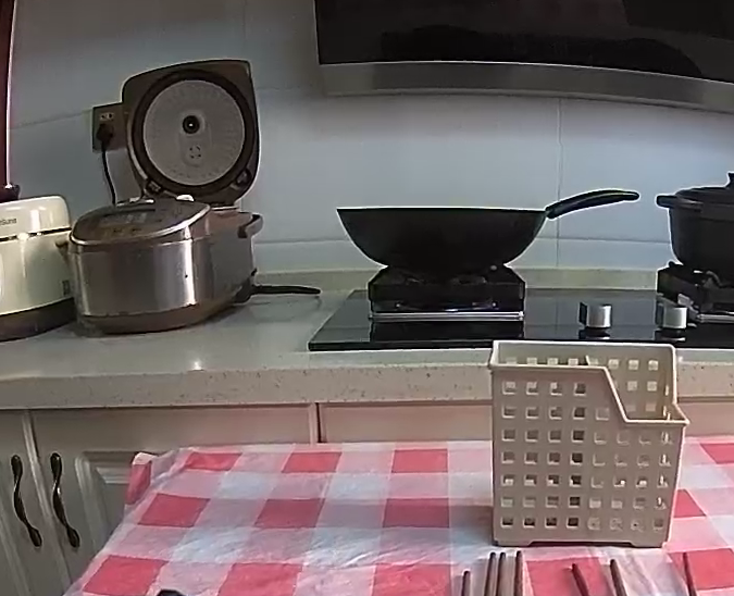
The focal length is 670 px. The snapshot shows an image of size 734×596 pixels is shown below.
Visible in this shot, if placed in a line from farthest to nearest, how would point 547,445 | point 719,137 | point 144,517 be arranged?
point 719,137
point 144,517
point 547,445

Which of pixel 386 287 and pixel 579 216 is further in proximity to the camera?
pixel 579 216

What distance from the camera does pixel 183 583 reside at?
0.462 m

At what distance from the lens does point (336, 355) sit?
0.756m

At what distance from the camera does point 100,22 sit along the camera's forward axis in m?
1.283

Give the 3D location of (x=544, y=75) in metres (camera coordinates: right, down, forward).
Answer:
(0.297, -0.402, 1.119)

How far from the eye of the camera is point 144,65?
4.229 feet

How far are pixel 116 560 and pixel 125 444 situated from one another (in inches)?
11.14

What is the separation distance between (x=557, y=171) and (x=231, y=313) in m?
0.657

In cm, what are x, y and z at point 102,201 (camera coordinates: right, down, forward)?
(-56.1, -21.6, 134.0)

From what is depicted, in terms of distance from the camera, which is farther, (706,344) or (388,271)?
(388,271)

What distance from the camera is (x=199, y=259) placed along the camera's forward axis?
0.981 metres

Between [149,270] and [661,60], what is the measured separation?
914 mm

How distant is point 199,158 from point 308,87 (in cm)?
24.7

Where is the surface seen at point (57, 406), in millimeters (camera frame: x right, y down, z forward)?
(-383, 116, 753)

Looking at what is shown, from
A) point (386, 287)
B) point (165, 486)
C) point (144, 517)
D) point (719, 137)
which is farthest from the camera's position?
point (719, 137)

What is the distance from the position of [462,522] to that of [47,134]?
1.251 m

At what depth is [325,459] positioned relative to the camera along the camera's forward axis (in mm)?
695

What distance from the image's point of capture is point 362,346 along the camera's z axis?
78.3 centimetres

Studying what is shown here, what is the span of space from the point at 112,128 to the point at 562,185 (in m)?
0.909

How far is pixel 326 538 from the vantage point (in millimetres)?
522

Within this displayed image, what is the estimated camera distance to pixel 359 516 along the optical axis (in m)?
0.561

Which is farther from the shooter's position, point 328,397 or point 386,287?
point 386,287
